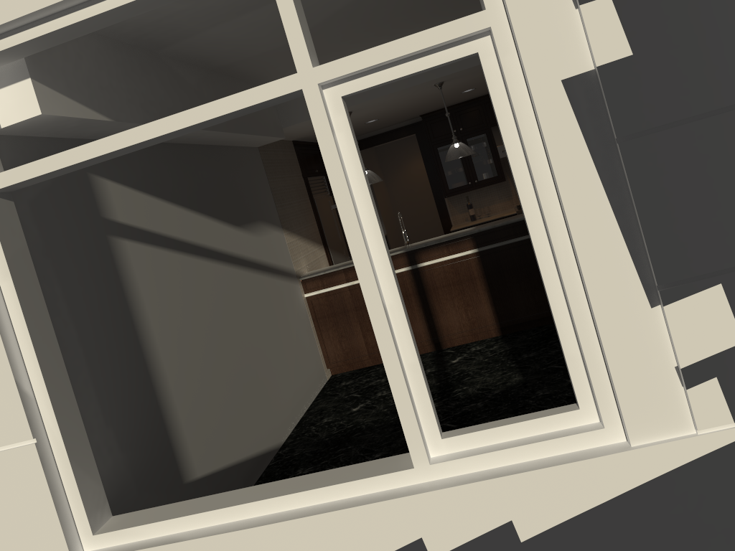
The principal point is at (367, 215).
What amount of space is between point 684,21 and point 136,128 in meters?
2.06

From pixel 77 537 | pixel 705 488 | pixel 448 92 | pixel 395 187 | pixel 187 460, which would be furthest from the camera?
pixel 395 187

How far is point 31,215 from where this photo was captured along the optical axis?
10.0 ft

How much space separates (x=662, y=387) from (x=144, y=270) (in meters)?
2.90

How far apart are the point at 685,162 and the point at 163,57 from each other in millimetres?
3293

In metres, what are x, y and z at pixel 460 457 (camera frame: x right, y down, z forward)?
(0.36, 0.94, 2.46)

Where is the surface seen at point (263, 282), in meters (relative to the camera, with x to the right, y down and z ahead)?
(-0.92, 0.59, 5.58)

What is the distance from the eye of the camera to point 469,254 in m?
6.20

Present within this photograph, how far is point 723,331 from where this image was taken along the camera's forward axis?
7.19ft

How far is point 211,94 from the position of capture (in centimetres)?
482

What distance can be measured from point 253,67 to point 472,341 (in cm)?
339

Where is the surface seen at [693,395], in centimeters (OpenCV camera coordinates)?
(114, 63, 222)

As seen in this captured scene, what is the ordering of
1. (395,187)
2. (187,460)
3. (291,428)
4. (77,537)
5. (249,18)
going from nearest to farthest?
(77,537) < (187,460) < (249,18) < (291,428) < (395,187)

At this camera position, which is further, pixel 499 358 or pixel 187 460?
pixel 499 358

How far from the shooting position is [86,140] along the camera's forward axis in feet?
12.0

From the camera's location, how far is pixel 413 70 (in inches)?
95.1

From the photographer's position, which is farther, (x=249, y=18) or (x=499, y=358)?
(x=499, y=358)

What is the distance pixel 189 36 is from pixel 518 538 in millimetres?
3308

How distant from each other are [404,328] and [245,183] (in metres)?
3.62

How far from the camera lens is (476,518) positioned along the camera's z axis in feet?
7.79

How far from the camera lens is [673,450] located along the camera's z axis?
7.37 ft

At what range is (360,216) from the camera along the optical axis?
2.50 metres
